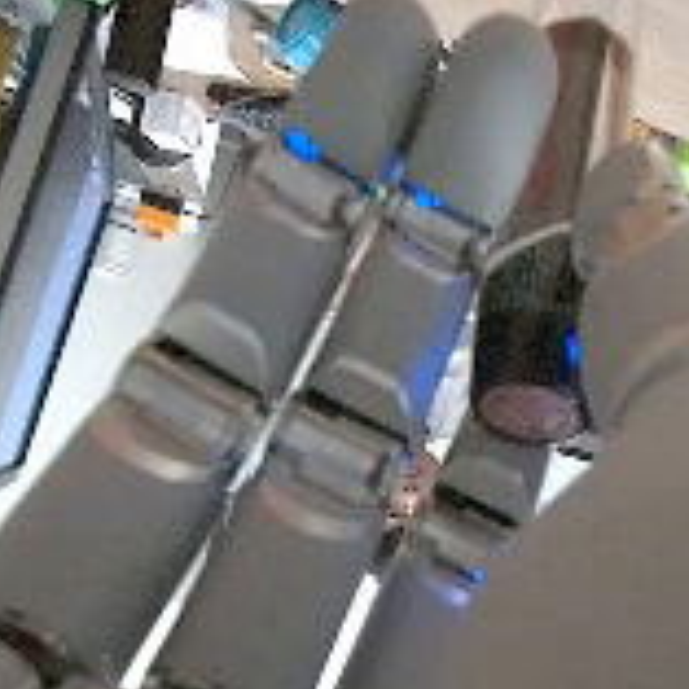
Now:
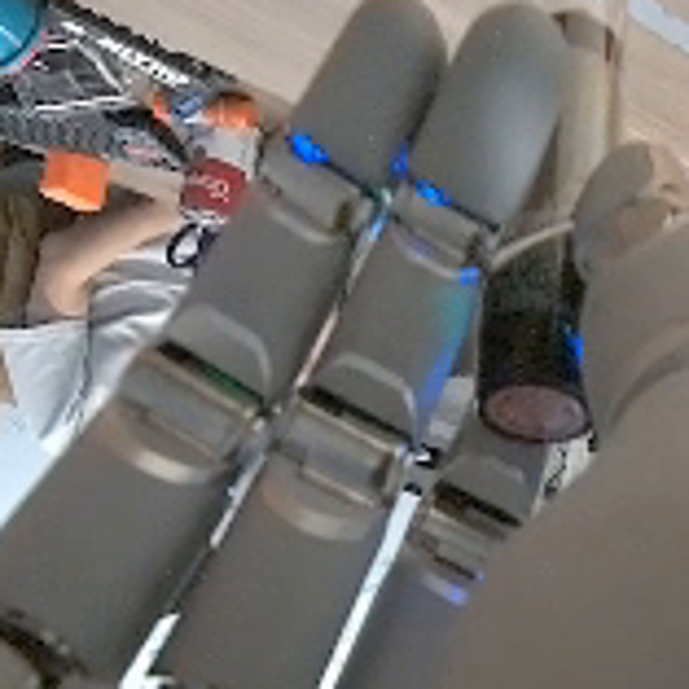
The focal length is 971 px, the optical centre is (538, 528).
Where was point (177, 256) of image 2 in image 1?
hidden
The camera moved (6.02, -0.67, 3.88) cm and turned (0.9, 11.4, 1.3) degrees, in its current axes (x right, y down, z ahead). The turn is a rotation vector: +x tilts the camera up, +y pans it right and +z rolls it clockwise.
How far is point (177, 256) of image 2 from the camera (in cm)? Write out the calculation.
Match in image 1: hidden, so can't triangulate
Depth by eye: about 157.7 cm
